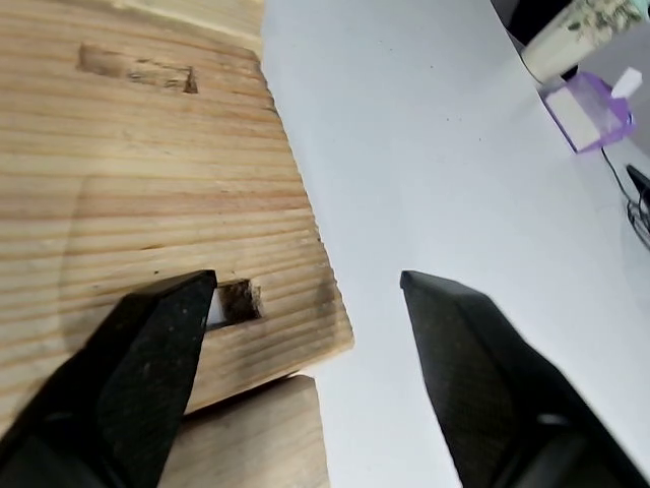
Operator: How far away does pixel (85, 188) sit from the point where this was shot, in m?
Robot: 0.093 meters.
Operator: Straight-line distance, pixel (80, 94) to pixel (179, 466), in m?
Robot: 0.120 meters.
Operator: Pixel (59, 208) and pixel (61, 268): distance, in m?
Robot: 0.018 meters.
Operator: what is distance of pixel (61, 268) to the camera
(Unit: m)
Robot: 0.083 meters.
Operator: Report the point-to-point distance between pixel (100, 161) and pixel (85, 188). (Unit: m)
Robot: 0.011 meters.
Operator: Is pixel (179, 466) less than 0.2 meters out from the lens? Yes or no?
Robot: Yes.
Operator: I want to know how far pixel (100, 161) is from the camera. (Unit: m)
Robot: 0.098 meters.
